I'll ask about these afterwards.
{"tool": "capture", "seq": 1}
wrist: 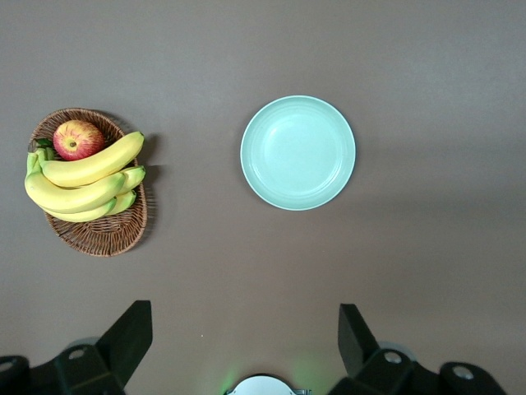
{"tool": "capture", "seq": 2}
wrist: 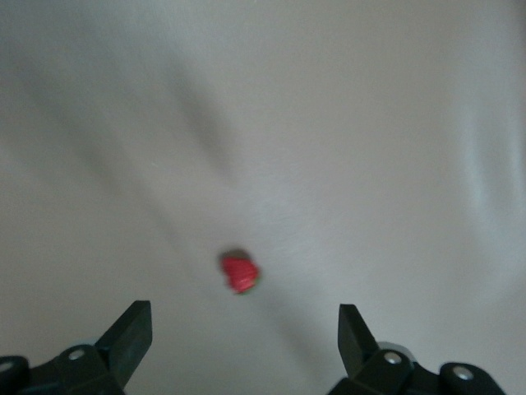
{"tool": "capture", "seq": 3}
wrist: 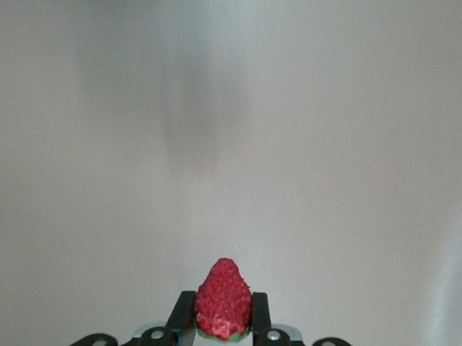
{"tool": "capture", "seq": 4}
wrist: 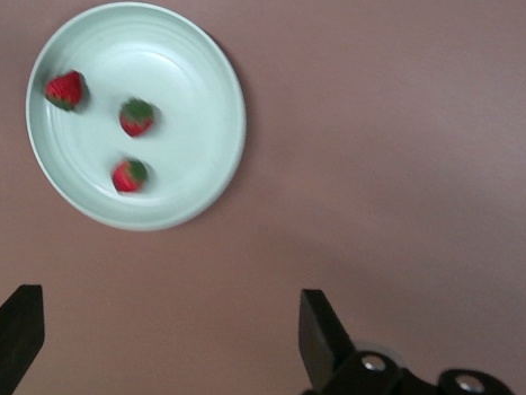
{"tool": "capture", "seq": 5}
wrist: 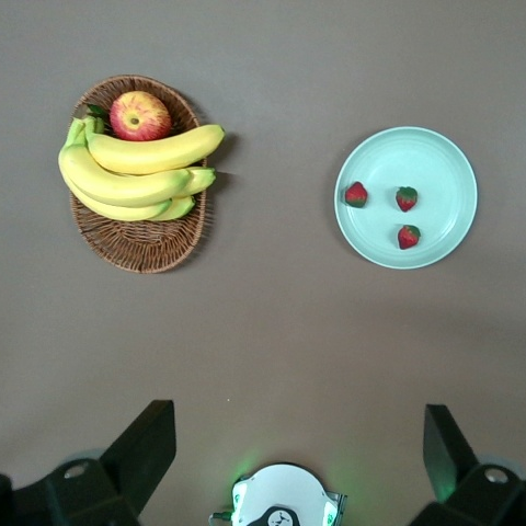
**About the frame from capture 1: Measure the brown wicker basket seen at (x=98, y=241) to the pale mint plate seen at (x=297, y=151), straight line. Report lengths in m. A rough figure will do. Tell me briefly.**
Roughly 0.43 m.

